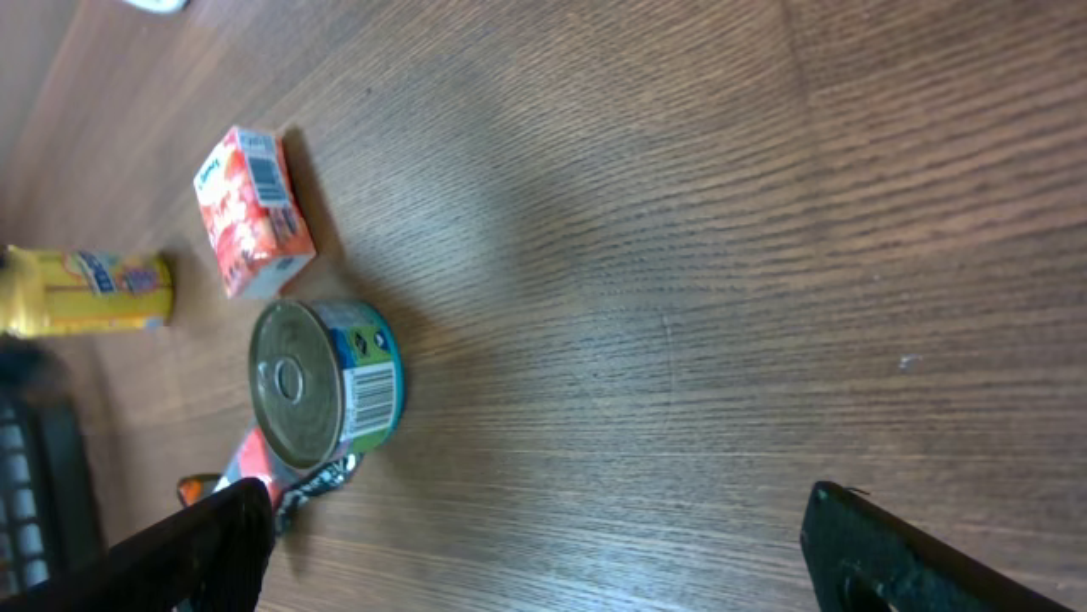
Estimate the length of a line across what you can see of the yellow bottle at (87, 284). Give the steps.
Actual size ≈ 5.4 cm
Opposite edges: (87, 252), (87, 332)
Apparent size = 332 - 252 = 80 px
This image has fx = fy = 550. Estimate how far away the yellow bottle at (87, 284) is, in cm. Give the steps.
Depth = focal length · actual size / apparent size = 550 · 5.4 / 80 = 37.1 cm
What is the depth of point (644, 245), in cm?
16.8
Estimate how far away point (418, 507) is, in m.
0.24
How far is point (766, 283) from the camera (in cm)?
14.7
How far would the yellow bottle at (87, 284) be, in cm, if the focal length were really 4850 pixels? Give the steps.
Depth = focal length · actual size / apparent size = 4850 · 5.4 / 80 = 327.4 cm
